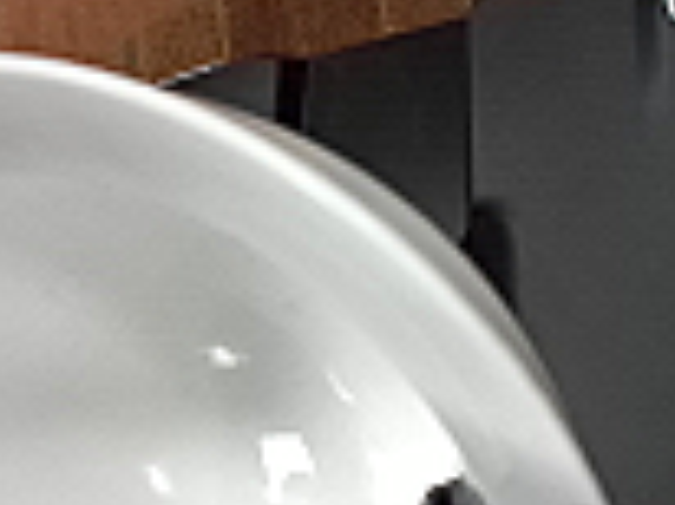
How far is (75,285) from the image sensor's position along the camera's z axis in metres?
0.159

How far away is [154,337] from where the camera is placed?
160mm

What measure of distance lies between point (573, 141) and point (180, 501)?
1.142ft

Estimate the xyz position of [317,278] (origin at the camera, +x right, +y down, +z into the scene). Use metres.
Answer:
(-0.004, 0.006, 0.134)

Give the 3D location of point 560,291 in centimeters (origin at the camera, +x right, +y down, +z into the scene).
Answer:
(15.0, 2.7, 38.4)

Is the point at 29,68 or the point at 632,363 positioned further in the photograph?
the point at 632,363

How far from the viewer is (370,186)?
0.118 meters

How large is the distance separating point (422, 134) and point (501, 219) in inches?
5.24

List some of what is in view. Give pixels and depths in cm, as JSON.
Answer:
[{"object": "white bowl", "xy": [140, 337], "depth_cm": 16.0}]

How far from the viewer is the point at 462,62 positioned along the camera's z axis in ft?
1.667

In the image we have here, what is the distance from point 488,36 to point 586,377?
0.875 feet

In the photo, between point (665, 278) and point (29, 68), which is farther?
point (665, 278)

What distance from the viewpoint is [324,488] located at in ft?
0.498

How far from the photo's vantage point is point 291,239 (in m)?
0.127

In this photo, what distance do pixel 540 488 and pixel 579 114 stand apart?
35.6 cm

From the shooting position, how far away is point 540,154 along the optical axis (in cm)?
41.0

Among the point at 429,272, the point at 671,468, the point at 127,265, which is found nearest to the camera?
the point at 429,272

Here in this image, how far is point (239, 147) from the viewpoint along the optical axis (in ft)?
0.364
